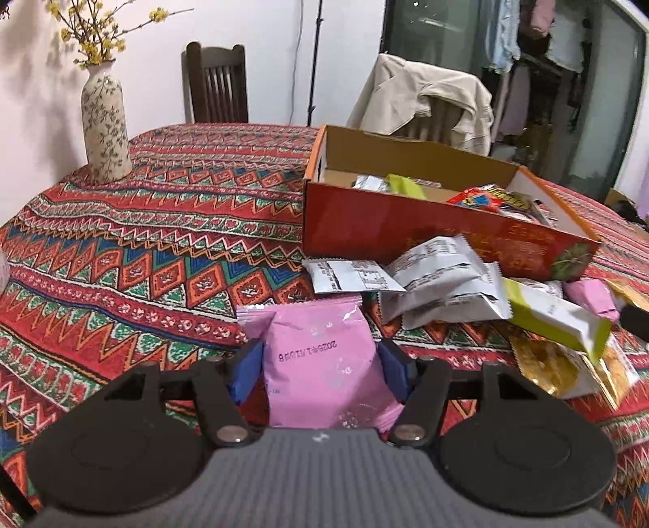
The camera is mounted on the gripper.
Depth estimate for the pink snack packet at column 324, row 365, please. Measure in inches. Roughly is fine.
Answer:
about 5 in
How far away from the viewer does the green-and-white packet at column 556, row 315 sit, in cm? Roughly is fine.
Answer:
about 17 cm
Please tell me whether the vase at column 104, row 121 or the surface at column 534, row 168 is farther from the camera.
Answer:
the surface at column 534, row 168
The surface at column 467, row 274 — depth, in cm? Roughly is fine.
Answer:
about 20 cm
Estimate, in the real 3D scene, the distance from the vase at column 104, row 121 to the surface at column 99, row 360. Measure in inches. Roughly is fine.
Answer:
about 14 in
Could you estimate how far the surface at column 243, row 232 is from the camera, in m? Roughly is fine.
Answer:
about 0.29 m
